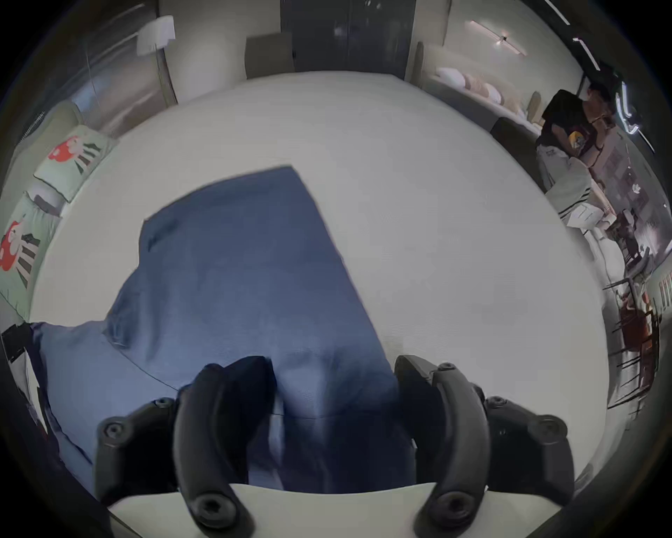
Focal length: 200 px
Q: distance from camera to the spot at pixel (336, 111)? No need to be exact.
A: 26 centimetres
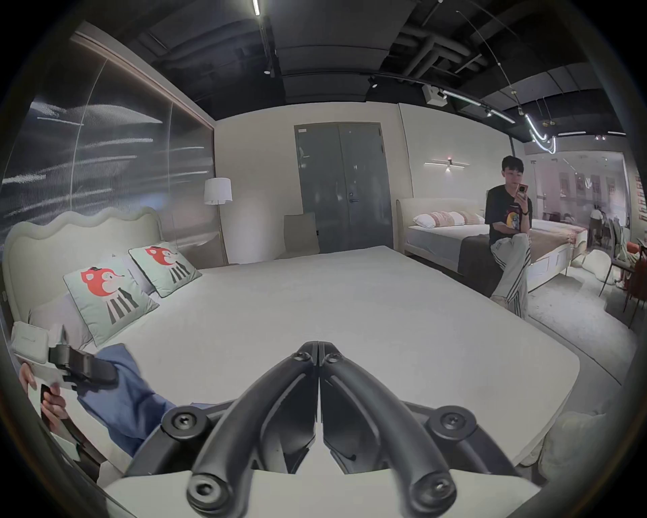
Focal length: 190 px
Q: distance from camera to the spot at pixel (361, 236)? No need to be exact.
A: 307 centimetres
